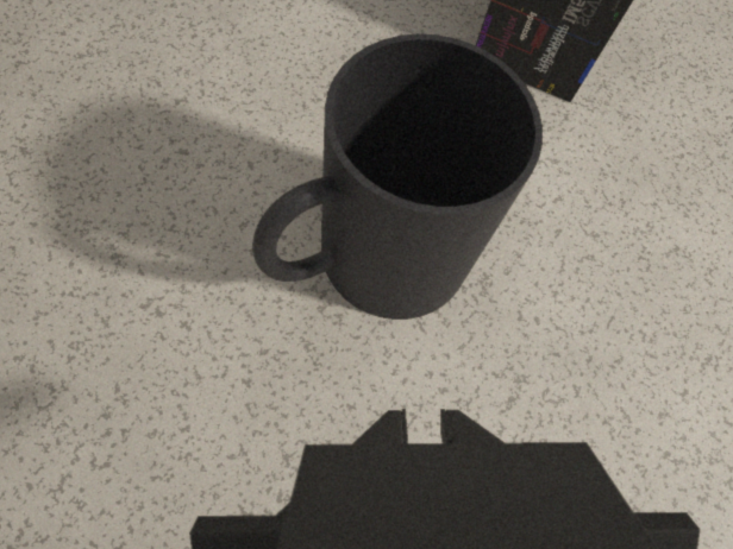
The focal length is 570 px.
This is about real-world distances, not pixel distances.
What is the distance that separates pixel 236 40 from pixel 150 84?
2.43 inches

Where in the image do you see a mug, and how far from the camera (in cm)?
[417, 151], 29.5 cm

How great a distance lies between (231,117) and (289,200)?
155 mm

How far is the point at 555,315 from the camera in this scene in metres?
0.308

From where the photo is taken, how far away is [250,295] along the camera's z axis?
0.976 ft

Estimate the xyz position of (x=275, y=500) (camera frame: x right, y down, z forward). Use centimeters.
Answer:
(-4.2, 10.4, 25.9)

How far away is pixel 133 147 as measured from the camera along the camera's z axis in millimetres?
327

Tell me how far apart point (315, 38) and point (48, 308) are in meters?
0.229

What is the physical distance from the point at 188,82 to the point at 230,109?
0.106ft

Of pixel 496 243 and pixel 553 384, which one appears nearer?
pixel 553 384

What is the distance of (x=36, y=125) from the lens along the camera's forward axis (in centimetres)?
32.8

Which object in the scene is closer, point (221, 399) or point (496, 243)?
point (221, 399)

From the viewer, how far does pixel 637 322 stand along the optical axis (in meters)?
0.310

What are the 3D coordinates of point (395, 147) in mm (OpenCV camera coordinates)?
(15, -65, 293)

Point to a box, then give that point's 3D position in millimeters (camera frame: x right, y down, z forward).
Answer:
[557,18], at (109, -147, 323)

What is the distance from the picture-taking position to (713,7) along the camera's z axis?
1.375 feet

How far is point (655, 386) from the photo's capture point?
29.6 cm

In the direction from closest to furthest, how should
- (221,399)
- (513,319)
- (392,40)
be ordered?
(392,40) < (221,399) < (513,319)

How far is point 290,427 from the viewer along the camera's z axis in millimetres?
273
